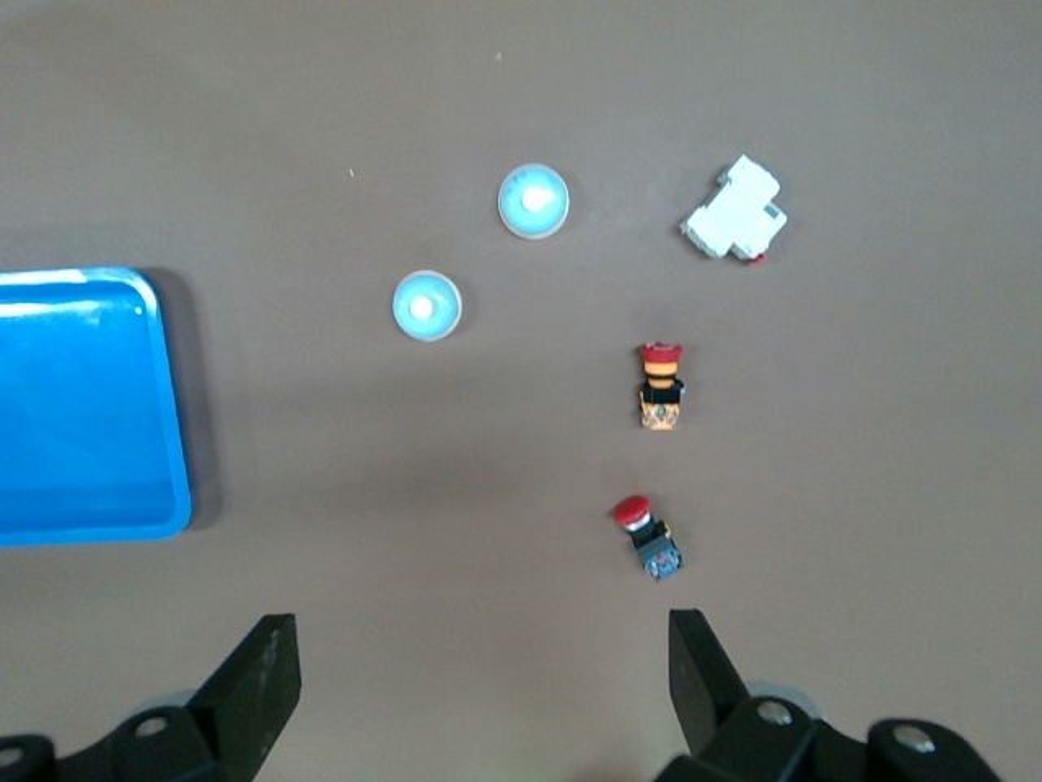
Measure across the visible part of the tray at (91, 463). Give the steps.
Real size: about 26.6 cm
Edge pixels: (85, 270), (96, 541)
Apparent size = sqrt((96 - 85)^2 + (541 - 270)^2) = 271 px
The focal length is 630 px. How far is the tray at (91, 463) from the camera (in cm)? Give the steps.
Distance from the camera = focal length * real size / apparent size = 630 * 26.6 / 271 = 61.8 cm
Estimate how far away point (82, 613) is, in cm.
66.9
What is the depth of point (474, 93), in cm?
56.3
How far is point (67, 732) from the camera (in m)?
0.698
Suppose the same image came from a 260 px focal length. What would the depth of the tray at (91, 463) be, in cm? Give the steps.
Distance from the camera = focal length * real size / apparent size = 260 * 26.6 / 271 = 25.5 cm
